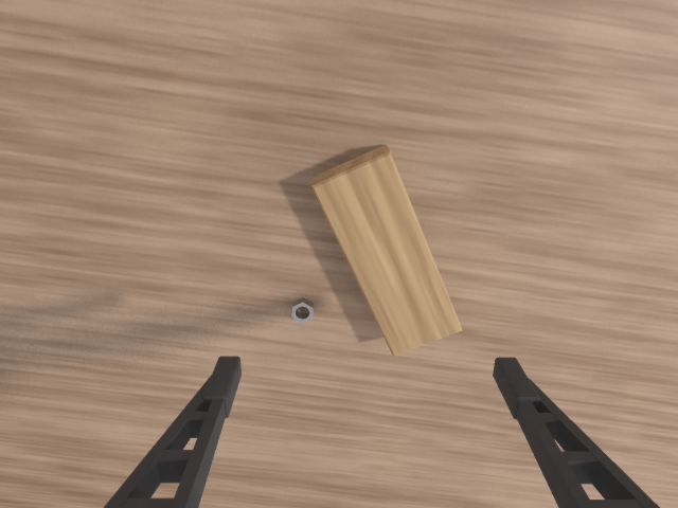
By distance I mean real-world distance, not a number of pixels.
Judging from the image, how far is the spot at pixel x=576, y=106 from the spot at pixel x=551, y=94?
1.2 cm

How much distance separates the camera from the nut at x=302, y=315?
23.3 cm

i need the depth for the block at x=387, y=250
20.3 cm

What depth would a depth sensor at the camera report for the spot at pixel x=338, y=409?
25.6 cm

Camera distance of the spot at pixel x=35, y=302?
23.2 cm

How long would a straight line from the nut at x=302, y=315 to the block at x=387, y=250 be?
5.7 cm

